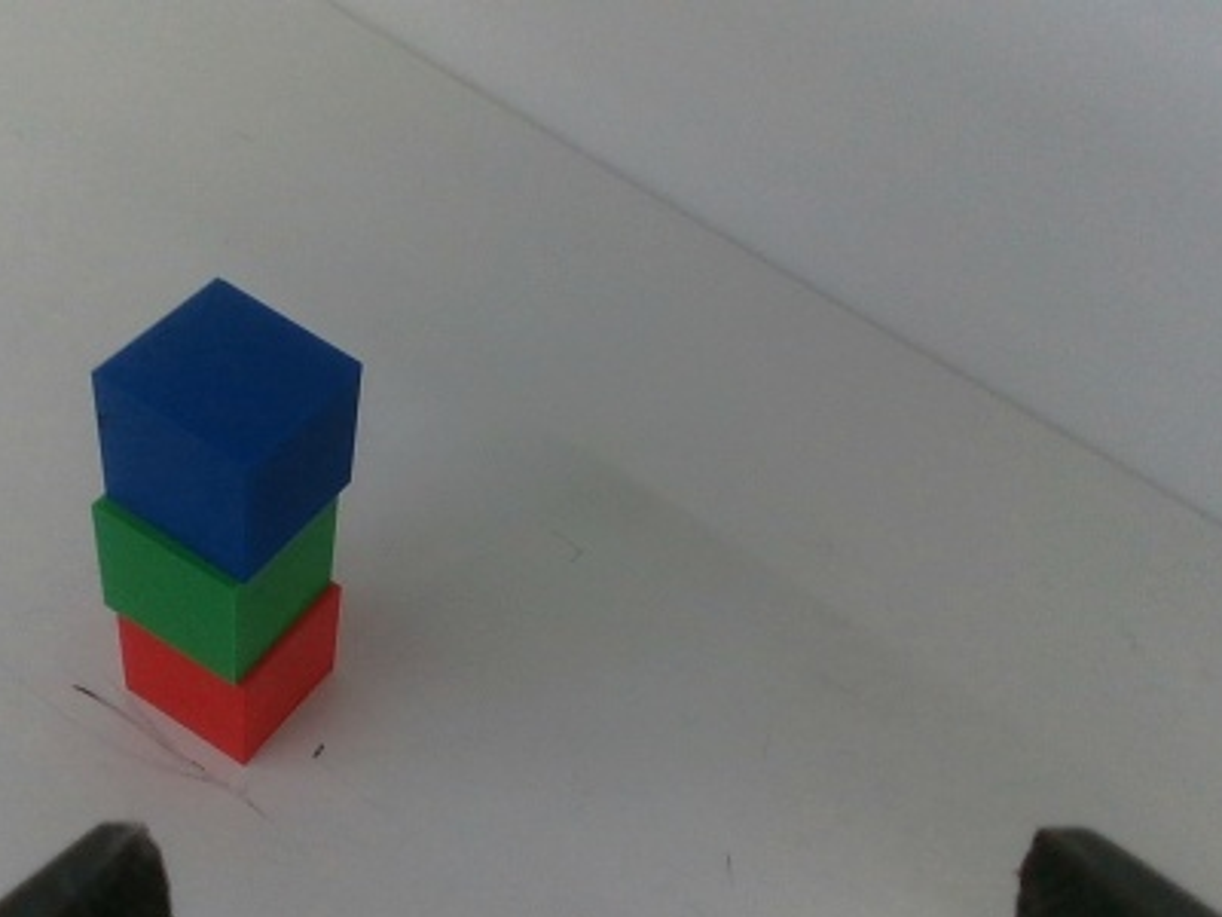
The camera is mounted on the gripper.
I need the width of the small matte blue cube at (x=227, y=395). In metres, please. Answer in JSON.
=> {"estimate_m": 0.071}
Depth estimate for the small matte blue cube at (x=227, y=395), please. In metres, please. Answer in JSON.
=> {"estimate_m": 0.357}
